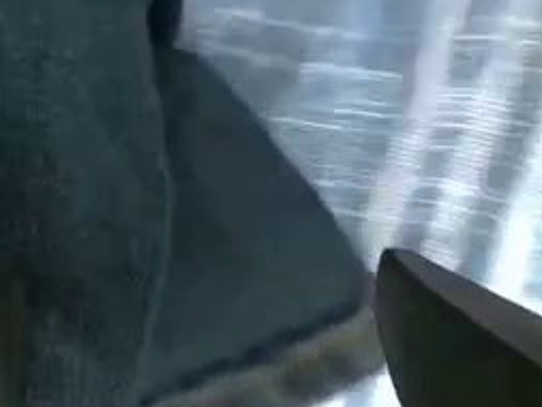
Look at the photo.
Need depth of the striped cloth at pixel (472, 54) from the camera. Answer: ~17.6 centimeters.
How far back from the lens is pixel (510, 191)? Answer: ~18.0 centimeters.
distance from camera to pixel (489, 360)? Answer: ~8.8 centimeters.
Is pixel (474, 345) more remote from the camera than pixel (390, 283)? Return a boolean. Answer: False
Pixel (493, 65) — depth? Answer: ~17.6 centimeters.
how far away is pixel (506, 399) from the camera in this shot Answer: ~8.6 centimeters.
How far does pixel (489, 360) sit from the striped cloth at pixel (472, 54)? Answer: ~10.5 centimeters.
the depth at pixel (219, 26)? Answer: ~16.8 centimeters.
